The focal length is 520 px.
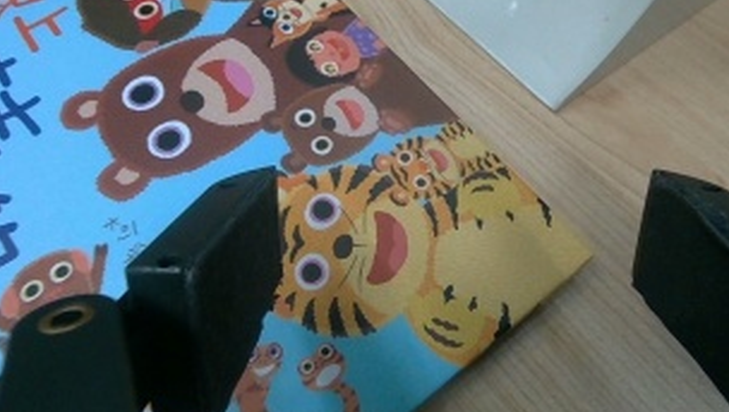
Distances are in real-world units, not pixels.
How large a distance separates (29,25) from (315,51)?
86 millimetres

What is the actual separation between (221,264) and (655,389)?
102 mm

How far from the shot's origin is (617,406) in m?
0.115

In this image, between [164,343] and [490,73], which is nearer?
[164,343]

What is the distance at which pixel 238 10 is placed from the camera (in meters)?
0.159

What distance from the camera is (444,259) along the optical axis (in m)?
0.121

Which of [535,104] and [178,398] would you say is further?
[535,104]

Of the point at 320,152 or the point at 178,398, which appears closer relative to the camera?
the point at 178,398

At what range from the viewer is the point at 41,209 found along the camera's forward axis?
0.435 ft

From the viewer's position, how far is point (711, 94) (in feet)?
0.487

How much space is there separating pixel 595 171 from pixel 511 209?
33mm

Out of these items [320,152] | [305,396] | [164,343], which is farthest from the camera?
[320,152]

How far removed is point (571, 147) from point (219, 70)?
0.335 ft

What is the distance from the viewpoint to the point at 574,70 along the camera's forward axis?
153 millimetres

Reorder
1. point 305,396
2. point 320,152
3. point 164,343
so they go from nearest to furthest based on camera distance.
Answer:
point 164,343 → point 305,396 → point 320,152

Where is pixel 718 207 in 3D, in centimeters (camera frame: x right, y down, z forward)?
(5.3, 0.0, 7.4)

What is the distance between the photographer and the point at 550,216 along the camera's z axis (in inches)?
4.89

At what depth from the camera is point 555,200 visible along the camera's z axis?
5.38 inches

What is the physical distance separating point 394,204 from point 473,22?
0.245 ft

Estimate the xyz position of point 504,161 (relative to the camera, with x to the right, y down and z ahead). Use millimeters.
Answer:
(39, -12, 143)

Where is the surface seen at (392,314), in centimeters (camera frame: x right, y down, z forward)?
(0.6, 2.4, 11.6)

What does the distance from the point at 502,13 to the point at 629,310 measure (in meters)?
0.100

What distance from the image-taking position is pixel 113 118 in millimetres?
143
